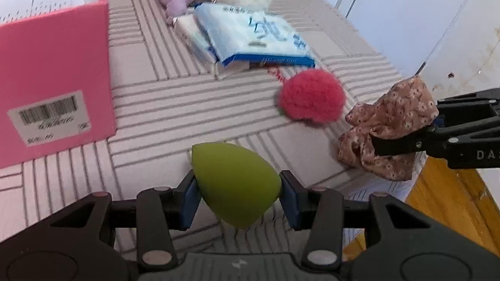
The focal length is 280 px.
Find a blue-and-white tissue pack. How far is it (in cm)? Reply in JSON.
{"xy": [253, 36], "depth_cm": 26.7}
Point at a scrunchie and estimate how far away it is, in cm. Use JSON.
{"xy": [389, 127], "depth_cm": 19.0}
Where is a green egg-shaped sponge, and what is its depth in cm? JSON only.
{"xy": [234, 183], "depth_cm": 13.2}
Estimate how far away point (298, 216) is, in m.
0.108
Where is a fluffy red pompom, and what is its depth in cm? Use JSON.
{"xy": [311, 98], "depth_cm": 23.6}
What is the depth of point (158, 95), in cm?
23.4
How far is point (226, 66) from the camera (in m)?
0.244
